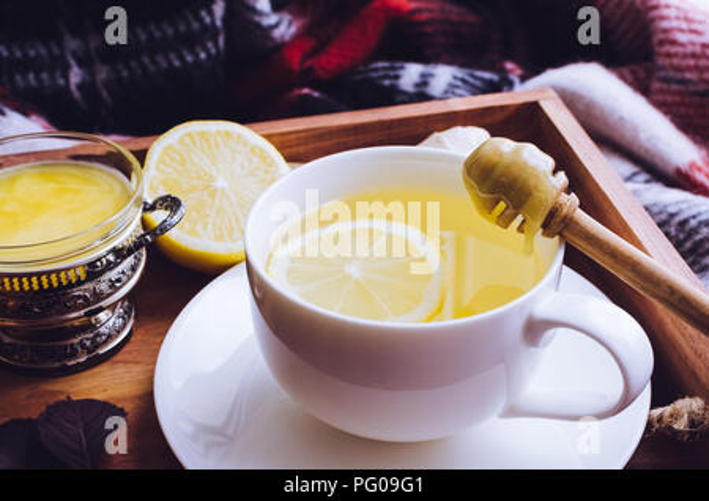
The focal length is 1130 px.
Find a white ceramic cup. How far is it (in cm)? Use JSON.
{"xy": [423, 355], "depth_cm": 32.8}
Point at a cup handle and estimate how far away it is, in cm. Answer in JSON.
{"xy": [599, 331], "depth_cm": 32.8}
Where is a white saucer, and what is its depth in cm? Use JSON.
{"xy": [282, 435], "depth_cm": 36.8}
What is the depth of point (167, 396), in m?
0.377
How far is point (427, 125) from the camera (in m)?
0.525
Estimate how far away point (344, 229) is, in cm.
41.7
